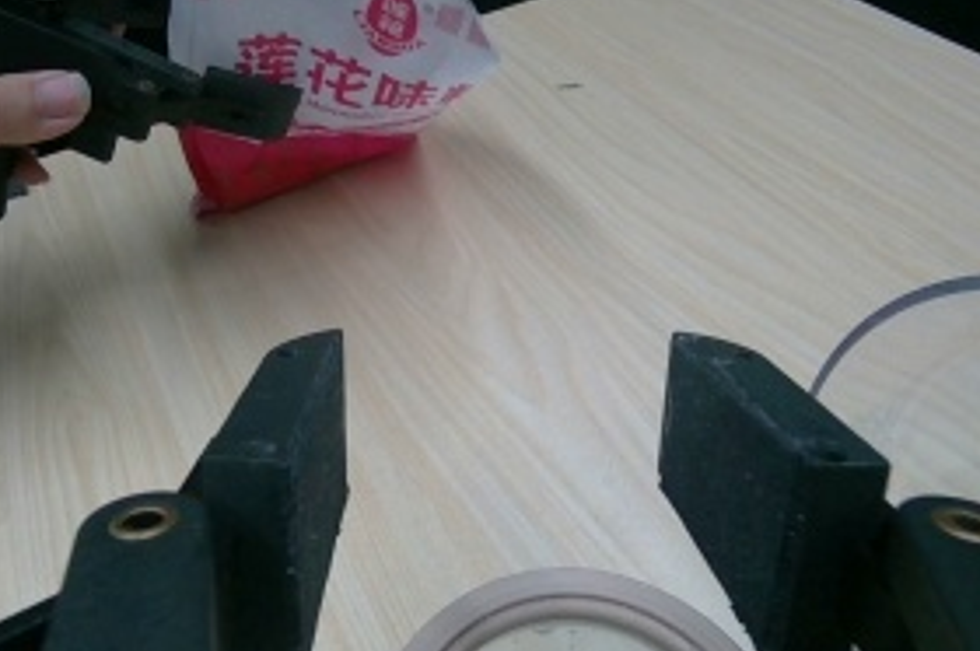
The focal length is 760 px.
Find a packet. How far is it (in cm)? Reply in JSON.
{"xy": [320, 5], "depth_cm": 28.7}
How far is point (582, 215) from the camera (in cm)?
36.8
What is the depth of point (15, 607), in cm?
25.6
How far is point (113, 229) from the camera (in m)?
0.386
